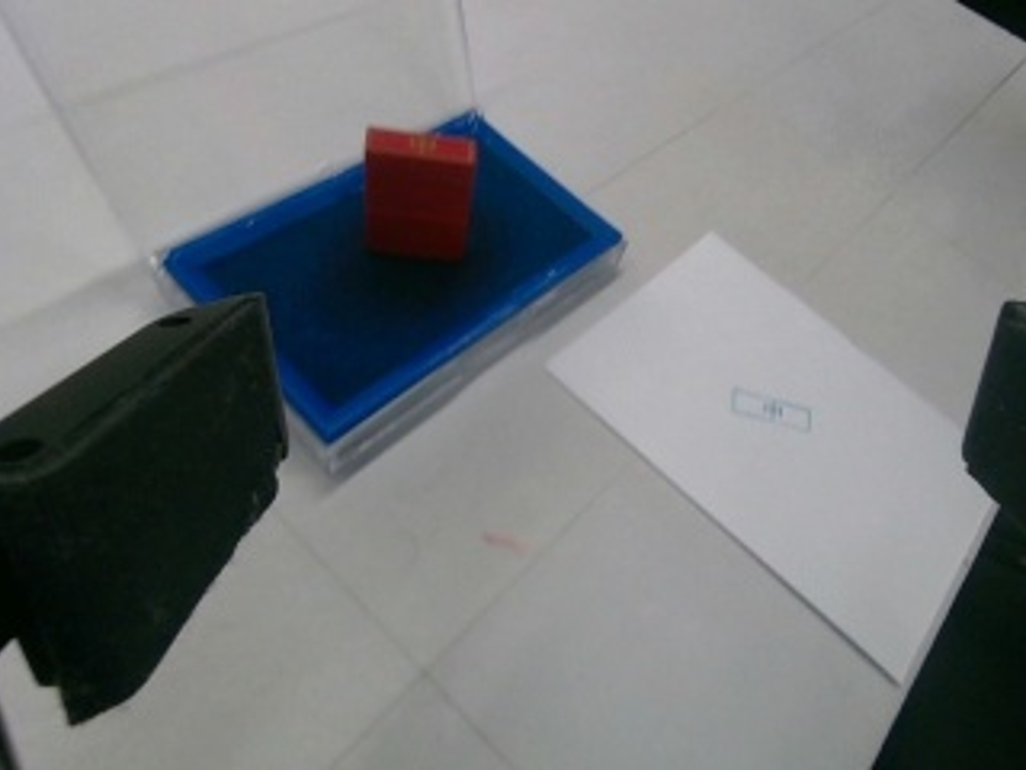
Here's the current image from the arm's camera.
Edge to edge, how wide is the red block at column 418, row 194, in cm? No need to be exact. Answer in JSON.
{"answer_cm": 3}
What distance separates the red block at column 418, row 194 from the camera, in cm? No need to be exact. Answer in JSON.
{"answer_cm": 21}
